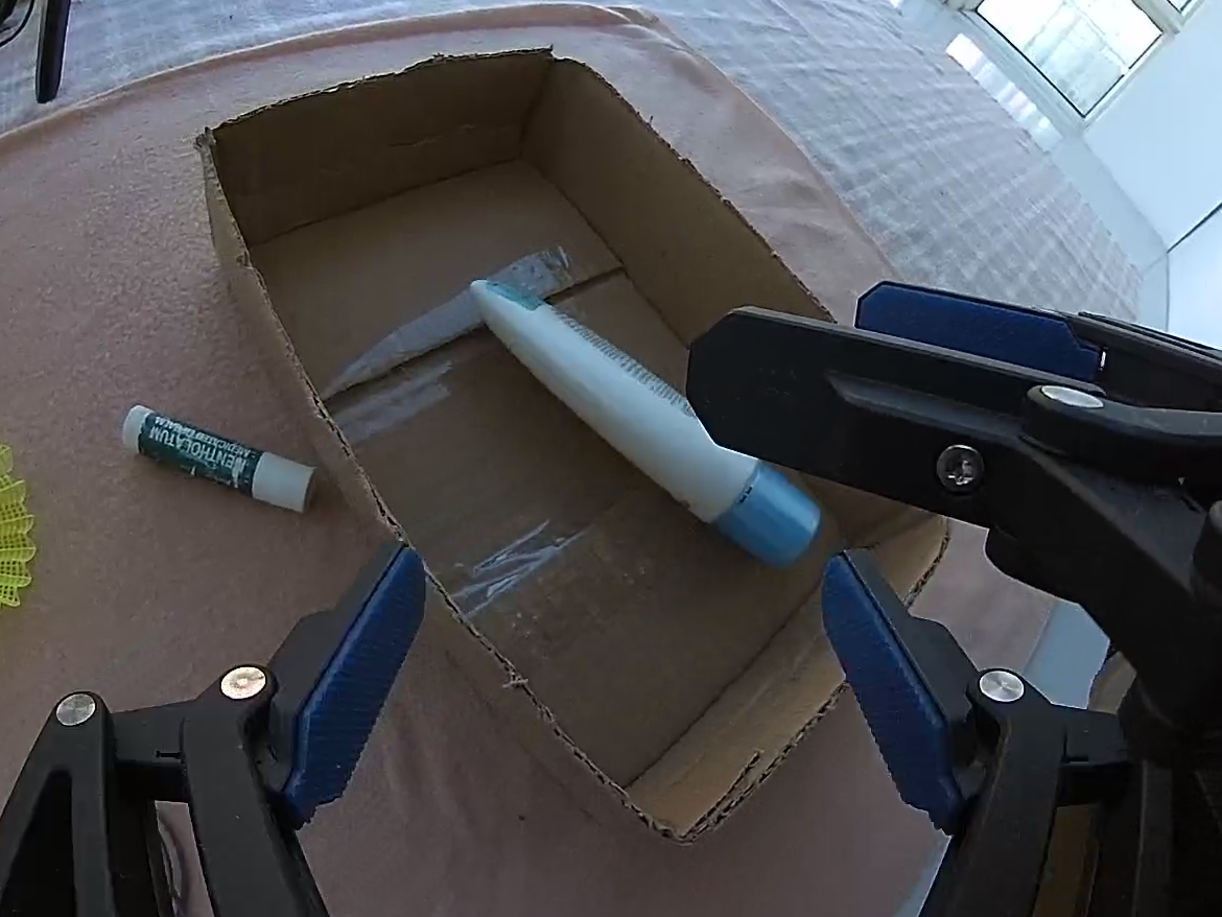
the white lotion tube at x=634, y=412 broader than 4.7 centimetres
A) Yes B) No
B) No
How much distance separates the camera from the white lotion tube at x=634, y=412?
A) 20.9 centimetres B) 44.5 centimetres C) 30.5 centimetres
A) 20.9 centimetres
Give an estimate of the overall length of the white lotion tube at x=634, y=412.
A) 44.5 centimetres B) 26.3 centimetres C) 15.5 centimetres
C) 15.5 centimetres
